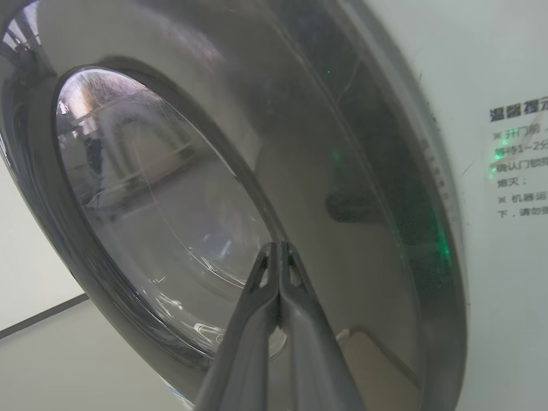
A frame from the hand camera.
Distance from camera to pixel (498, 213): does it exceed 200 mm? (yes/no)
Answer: no
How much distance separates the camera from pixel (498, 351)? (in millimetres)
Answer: It's roughly 115 mm from the lens.
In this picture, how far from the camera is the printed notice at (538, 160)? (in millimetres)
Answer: It's 82 mm away.
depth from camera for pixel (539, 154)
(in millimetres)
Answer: The depth is 81 mm.
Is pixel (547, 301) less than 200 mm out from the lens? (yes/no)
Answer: yes
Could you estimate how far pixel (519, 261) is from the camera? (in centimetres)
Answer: About 9.6 cm.
